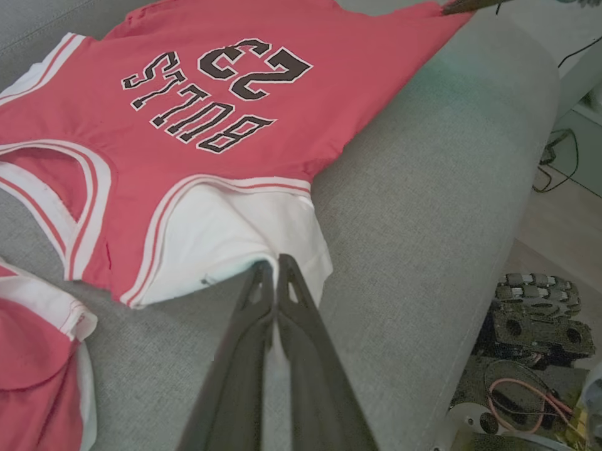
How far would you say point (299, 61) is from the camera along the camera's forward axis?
316 millimetres

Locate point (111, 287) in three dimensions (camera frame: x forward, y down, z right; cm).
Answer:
(18.4, 3.9, -12.1)

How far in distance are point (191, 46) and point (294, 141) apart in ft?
0.563

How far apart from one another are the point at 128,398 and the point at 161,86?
0.267m

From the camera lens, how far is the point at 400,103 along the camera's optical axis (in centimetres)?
33.4

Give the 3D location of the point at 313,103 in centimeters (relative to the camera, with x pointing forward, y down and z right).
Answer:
(28.4, -11.0, 1.1)

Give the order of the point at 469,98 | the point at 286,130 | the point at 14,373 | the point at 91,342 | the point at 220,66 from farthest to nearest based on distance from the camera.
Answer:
1. the point at 469,98
2. the point at 220,66
3. the point at 286,130
4. the point at 91,342
5. the point at 14,373

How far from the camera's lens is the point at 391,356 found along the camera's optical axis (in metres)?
0.219

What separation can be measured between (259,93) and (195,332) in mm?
222

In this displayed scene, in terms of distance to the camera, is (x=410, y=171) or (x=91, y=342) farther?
(x=410, y=171)

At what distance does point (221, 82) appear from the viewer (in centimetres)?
29.5

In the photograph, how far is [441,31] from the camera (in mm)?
302

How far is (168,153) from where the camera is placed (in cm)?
24.4

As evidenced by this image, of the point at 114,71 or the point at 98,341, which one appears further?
the point at 114,71

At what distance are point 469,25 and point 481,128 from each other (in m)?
0.205

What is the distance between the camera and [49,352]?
0.156 meters

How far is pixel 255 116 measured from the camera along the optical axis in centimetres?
27.6

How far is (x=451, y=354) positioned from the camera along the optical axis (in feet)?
0.771

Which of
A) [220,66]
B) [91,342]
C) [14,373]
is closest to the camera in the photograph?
[14,373]

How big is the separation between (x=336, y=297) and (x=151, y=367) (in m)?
0.133

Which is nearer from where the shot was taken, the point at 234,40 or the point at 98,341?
the point at 98,341

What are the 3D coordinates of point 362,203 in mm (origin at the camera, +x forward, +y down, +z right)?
(266, -18, 52)

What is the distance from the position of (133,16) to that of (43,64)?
11.1 cm
